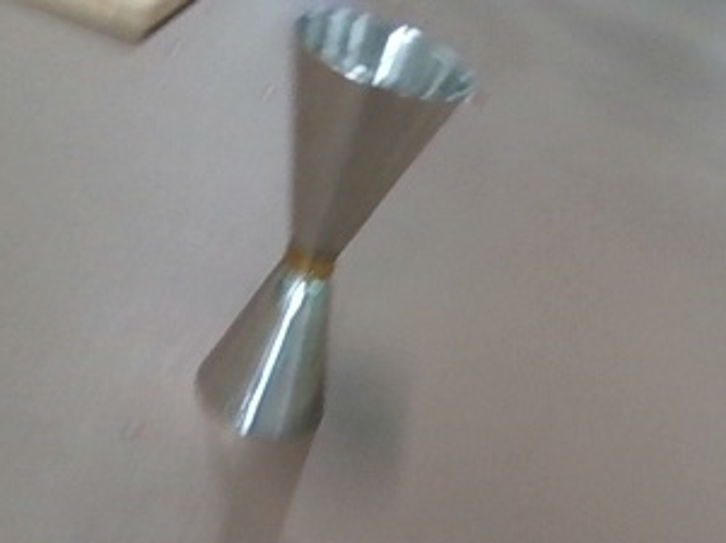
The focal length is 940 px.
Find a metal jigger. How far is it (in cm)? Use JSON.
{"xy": [375, 92], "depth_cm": 21.1}
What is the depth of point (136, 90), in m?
0.43
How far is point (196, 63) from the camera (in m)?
0.48
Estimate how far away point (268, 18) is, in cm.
58.3
